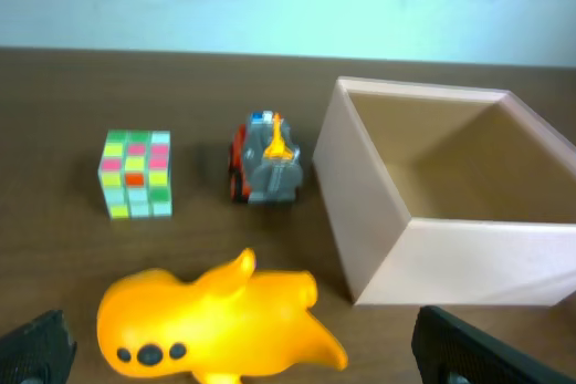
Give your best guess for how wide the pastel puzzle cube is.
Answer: Roughly 54 millimeters
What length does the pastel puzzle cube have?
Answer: Roughly 76 millimeters
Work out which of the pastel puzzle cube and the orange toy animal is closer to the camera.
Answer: The orange toy animal
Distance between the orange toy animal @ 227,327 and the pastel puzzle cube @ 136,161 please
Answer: Roughly 153 millimeters
